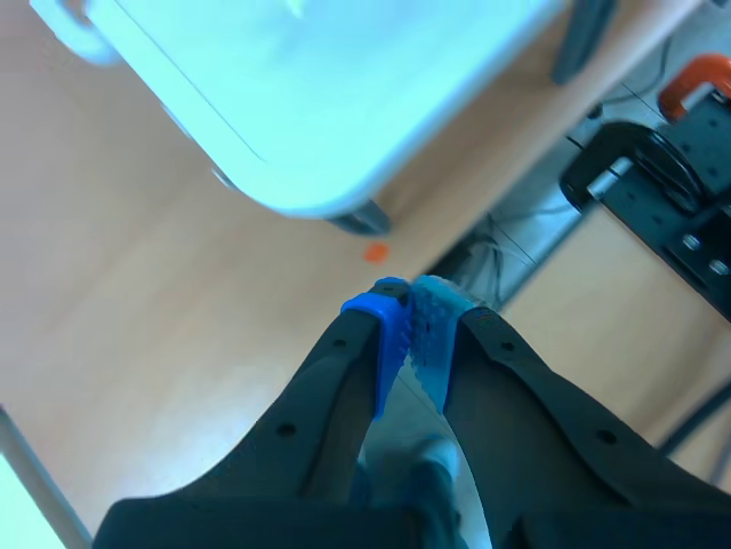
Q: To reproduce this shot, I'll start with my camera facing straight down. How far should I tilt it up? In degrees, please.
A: about 13°
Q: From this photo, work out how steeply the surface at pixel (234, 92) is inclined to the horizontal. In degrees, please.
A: about 7°
